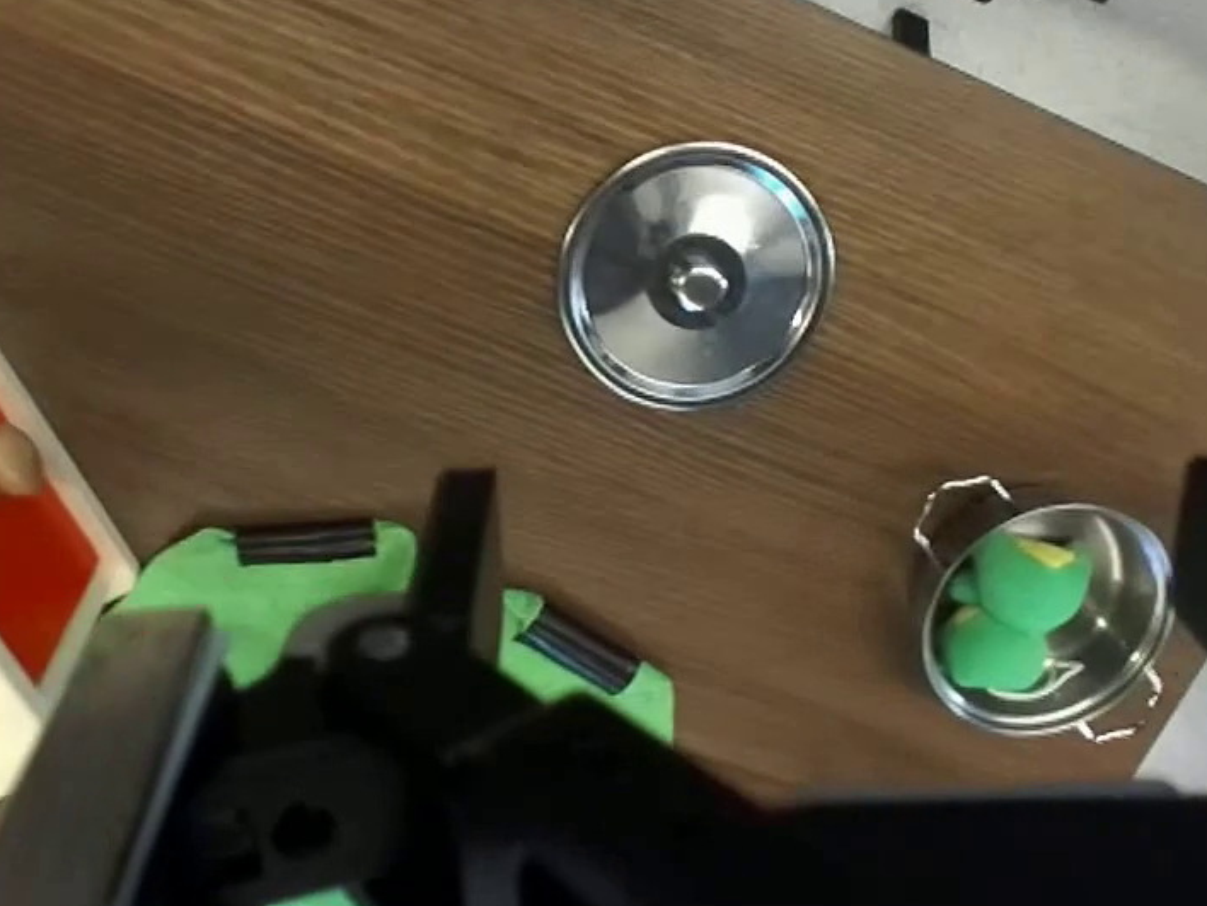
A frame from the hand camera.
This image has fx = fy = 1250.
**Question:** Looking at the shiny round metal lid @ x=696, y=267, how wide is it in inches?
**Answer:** Around 3.8 inches, I'd say.

